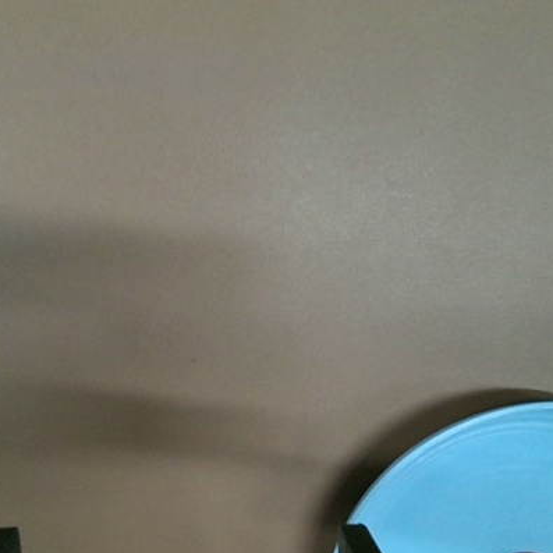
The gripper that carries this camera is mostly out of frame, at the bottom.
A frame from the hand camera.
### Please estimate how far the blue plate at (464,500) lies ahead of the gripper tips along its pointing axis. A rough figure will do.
Still 9cm.

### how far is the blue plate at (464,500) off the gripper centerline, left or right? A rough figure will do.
I'd say 13cm right.

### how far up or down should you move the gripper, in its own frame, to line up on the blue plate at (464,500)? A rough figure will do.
You'd move 3cm down.

